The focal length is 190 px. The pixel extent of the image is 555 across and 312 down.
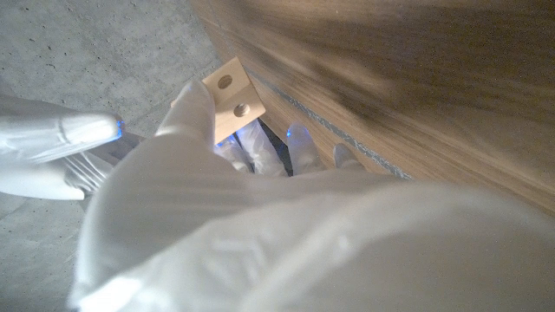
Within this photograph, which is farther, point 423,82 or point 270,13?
point 270,13

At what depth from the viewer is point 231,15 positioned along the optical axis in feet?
1.182

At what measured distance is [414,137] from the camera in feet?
0.553

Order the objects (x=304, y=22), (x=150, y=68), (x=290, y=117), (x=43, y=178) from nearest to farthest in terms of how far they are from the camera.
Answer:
(x=43, y=178) < (x=304, y=22) < (x=290, y=117) < (x=150, y=68)

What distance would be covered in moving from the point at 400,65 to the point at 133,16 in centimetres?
70.8

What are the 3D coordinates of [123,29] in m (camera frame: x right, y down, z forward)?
(-0.426, -0.346, 0.550)

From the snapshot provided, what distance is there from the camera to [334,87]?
0.224 m

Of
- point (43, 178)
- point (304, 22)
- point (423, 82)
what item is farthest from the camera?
point (304, 22)

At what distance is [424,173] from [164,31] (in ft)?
2.424

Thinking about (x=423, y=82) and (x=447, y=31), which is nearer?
(x=447, y=31)

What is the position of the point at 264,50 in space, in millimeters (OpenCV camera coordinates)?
(-14, -174, 331)

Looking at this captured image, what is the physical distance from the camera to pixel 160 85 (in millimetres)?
666

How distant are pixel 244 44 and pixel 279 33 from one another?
16.7 centimetres

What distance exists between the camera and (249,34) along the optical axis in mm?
347

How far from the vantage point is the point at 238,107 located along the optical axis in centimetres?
13.9

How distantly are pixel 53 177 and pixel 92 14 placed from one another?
1.922 feet

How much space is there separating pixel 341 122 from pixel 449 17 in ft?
0.522

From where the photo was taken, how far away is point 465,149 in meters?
0.137

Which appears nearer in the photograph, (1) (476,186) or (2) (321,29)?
(1) (476,186)

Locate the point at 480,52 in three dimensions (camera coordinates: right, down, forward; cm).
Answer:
(10.7, -5.1, 9.9)

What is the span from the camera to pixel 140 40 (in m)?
0.579

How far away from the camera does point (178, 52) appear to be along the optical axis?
641 millimetres

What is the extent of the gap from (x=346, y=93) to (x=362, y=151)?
0.081 metres
